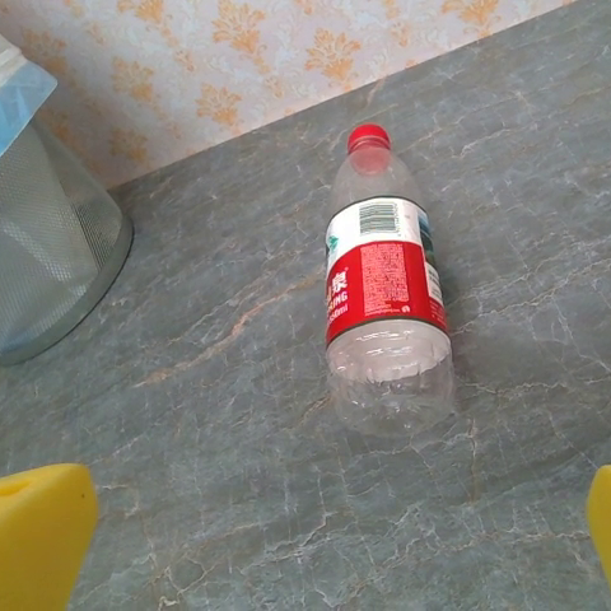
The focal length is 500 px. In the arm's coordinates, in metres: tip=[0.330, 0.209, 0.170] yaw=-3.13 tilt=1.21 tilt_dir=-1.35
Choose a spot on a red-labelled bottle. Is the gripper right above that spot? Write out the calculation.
Red-labelled bottle: at (387, 327)
Where the gripper would land: (520, 609)
Gap right in the picture ≈ -0.027 m
Gap up in the picture ≈ 0.114 m
Picture right, in the arm's axes = (cos(yaw), sin(yaw)) = (cos(-3.13), sin(-3.13)) = (-1.000, -0.012)
Picture up, in the arm's axes = (-sin(yaw), cos(yaw)) = (0.012, -1.000)
Move = gap right × picture right + gap up × picture up = -0.027 × (-1.000, -0.012) + 0.114 × (0.012, -1.000) = (0.028, -0.114) m
New position = tip + move = (0.330, 0.209) + (0.028, -0.114) = (0.358, 0.095) m
Length of the move = √(0.028² + (-0.114)²) = 0.117 m
Lined up (within 0.02 m)? 0.117 ≥ 0.02, so no
